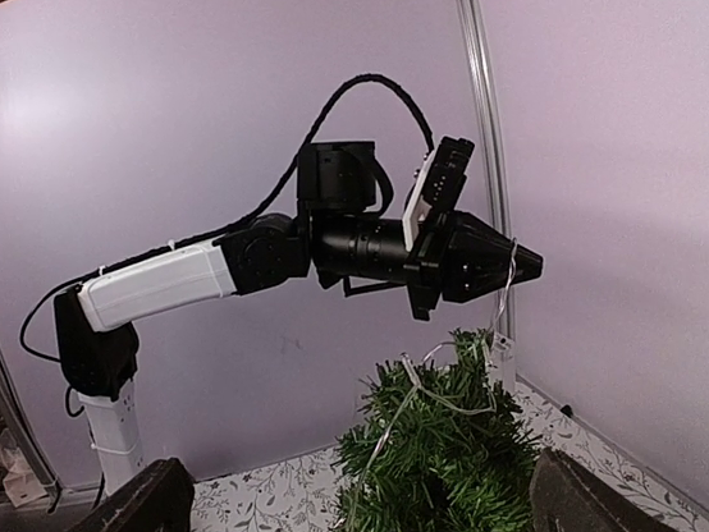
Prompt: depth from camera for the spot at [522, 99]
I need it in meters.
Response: 0.687m

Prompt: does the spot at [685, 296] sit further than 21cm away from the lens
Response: yes

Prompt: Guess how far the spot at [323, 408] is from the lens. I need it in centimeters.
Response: 83.5cm

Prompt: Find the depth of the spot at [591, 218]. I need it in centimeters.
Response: 61.3cm

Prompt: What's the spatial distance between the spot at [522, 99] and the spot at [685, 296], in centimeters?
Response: 42.5cm

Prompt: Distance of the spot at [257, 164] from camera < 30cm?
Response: no

